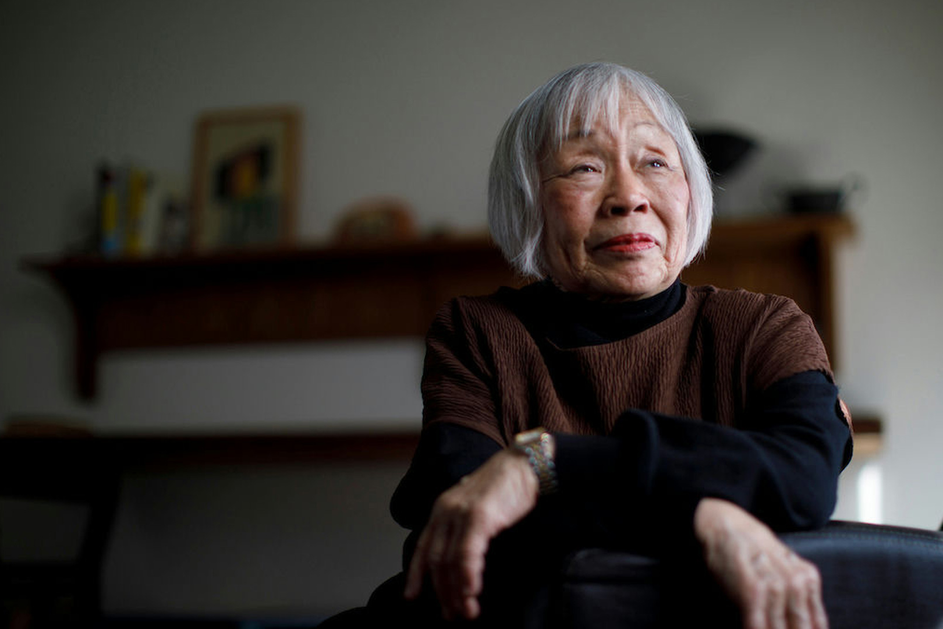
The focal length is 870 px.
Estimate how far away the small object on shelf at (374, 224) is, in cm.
327.7
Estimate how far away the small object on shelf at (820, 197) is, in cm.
279.1
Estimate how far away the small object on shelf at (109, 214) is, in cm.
331.4
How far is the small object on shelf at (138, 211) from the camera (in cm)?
333.2
